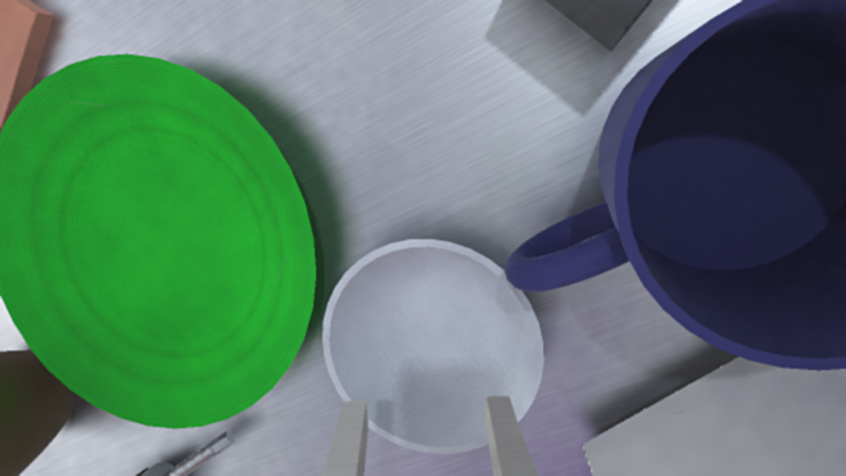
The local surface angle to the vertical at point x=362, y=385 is 33°.
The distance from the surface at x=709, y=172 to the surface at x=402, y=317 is 13.1 cm.
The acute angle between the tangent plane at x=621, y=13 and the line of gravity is 89°.
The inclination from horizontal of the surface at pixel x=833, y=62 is 90°.
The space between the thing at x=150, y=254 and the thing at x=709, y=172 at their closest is 8.2 cm.
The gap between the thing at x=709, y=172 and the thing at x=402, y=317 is 1.2 cm.
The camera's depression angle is 72°.
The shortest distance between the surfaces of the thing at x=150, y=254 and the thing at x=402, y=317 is 0.8 cm.
